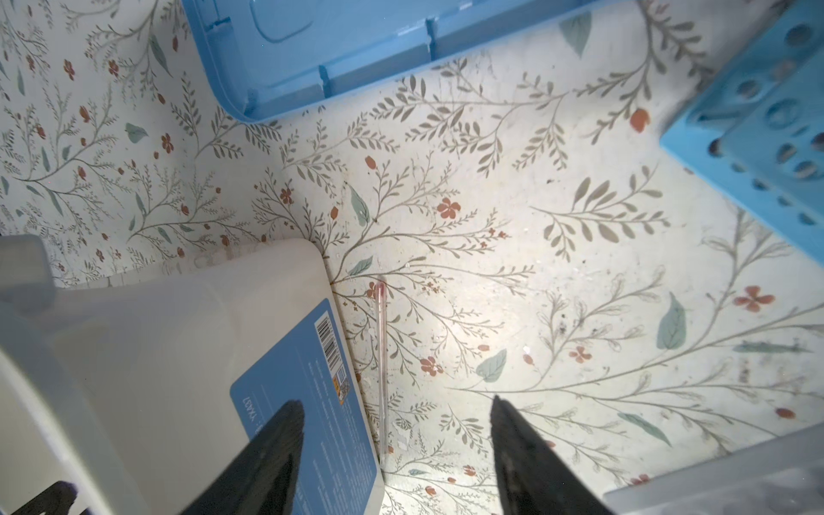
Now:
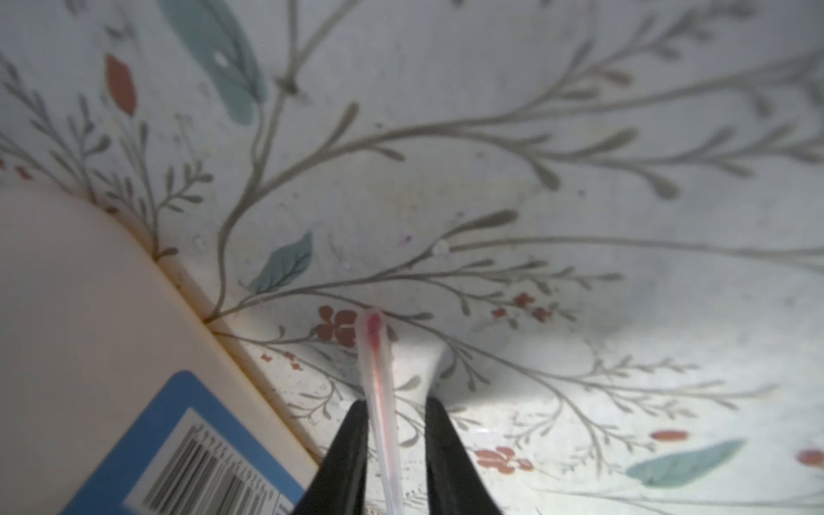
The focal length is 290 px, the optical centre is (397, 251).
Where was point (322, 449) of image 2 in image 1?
[358, 363]
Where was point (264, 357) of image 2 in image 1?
[344, 303]
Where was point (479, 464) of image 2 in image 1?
[422, 368]
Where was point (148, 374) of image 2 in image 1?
[318, 290]
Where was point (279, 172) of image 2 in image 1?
[368, 238]
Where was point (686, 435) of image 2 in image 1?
[489, 347]
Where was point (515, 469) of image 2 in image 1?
[436, 372]
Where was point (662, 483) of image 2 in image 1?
[490, 378]
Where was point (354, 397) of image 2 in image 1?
[374, 326]
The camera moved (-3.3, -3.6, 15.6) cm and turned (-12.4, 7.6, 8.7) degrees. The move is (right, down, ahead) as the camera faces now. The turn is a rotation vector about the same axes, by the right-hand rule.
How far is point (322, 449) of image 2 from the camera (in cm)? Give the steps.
Same point in image 1: (358, 363)
Lens distortion: small, but non-square pixels can throw off triangulation
Depth by eye ≈ 12.7 cm
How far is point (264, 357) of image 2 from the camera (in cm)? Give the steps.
Same point in image 1: (344, 303)
Lens distortion: small
Corrected for the turn = (344, 303) rotated by (12.4, -7.6, -8.7) degrees = (308, 251)
Disparity in y = 251 − 357 = -106 px
Pixels from centre = 251 − 251 = 0 px
Depth = (focal length × move down − pixels from centre × move ahead) / disparity = (290 × (-3.6) − 0 × 15.6) / (-106) = (-1044 − 0) / (-106) = -1044 / (-106) = 9.8 cm
